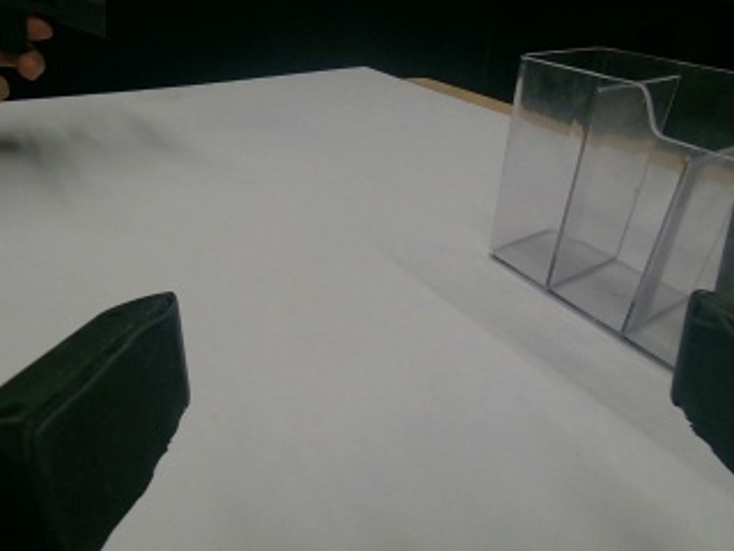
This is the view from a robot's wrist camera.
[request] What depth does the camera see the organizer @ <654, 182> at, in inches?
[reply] 7.0 in.
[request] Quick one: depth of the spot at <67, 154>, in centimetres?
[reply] 37.5 cm.
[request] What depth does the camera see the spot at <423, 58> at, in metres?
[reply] 1.336 m.
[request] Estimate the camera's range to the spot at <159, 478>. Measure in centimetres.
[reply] 15.2 cm.
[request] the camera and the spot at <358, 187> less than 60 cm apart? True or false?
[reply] True.
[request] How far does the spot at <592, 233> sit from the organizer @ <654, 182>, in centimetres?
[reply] 3.5 cm.
